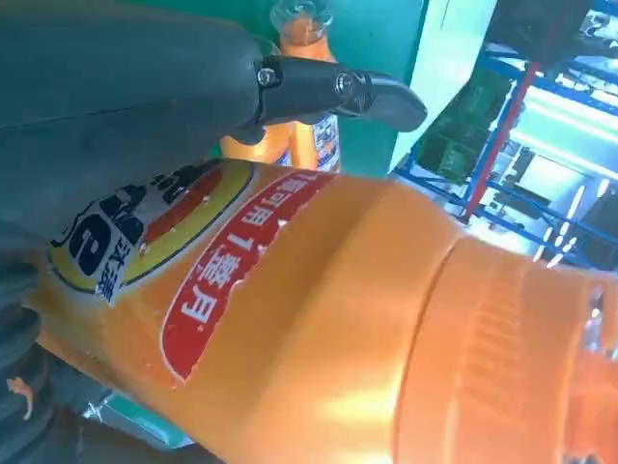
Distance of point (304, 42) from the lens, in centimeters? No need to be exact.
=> 40 cm
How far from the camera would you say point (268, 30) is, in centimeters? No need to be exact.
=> 42 cm
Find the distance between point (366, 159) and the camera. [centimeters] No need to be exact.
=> 86 cm
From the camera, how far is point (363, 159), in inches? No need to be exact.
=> 33 in
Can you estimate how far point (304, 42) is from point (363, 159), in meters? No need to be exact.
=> 0.45 m
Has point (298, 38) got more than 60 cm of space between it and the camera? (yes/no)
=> no
